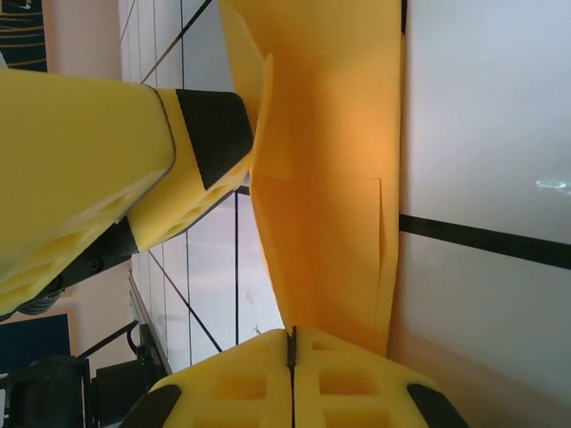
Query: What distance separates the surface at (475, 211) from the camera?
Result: 68 mm
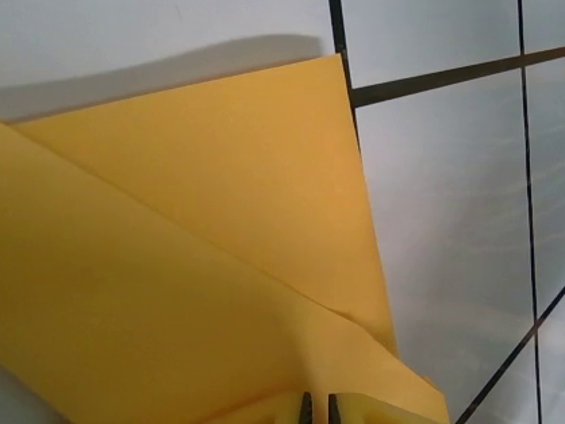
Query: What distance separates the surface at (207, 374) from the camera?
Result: 90 mm
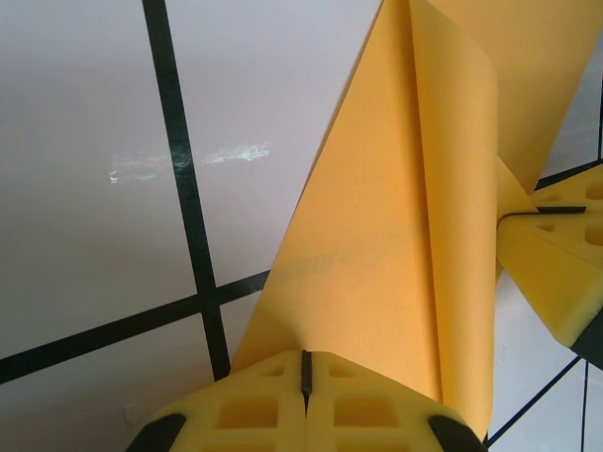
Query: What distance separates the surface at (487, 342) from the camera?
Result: 117 mm
